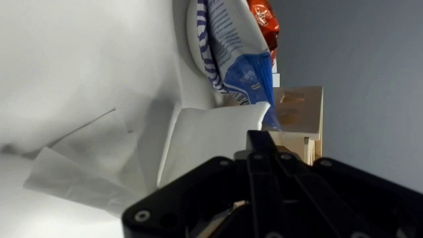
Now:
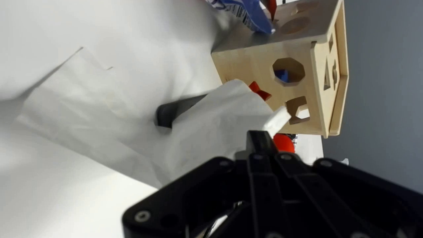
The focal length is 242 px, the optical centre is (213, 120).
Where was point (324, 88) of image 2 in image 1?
hidden
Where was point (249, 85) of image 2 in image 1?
hidden
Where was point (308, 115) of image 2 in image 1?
hidden
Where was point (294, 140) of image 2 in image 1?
hidden
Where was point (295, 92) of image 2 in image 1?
hidden
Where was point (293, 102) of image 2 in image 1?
hidden
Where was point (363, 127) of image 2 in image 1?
hidden
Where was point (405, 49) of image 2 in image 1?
[355, 124]
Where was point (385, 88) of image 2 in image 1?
[338, 155]
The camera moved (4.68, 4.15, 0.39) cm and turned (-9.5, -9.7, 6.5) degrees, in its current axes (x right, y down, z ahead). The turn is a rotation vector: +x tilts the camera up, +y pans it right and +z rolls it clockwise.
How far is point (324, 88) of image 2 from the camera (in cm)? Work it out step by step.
In image 1: hidden, so can't triangulate
Depth ≈ 29.5 cm
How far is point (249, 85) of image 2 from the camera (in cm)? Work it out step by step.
In image 1: hidden, so can't triangulate
Depth ≈ 32.4 cm
